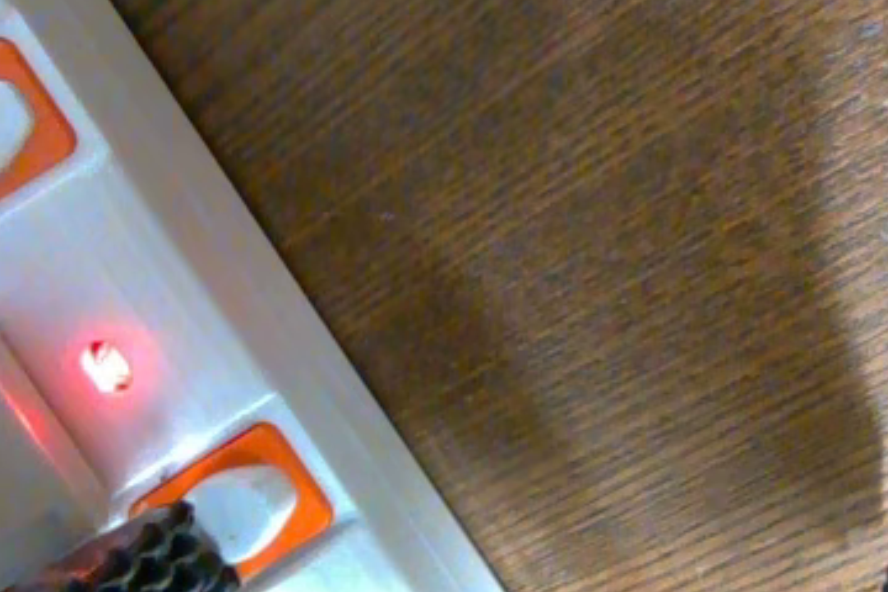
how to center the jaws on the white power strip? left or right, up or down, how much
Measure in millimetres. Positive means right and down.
-53, -32
